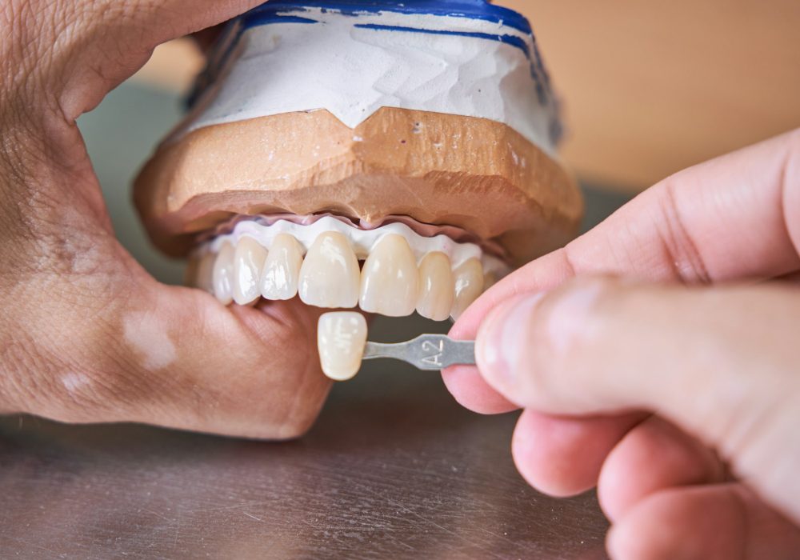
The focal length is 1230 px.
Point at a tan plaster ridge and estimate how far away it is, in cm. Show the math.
Location: (362, 178)
Edge pixels: (144, 171), (576, 187)
Apparent size = sqrt((576 - 144)^2 + (187 - 171)^2) = 432 px
True size ≈ 6.4 cm
Distance = focal length * true size / apparent size = 1230 * 6.4 / 432 = 18.2 cm
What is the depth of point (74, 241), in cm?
18.8
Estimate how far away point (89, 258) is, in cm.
18.8
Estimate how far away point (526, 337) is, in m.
0.150
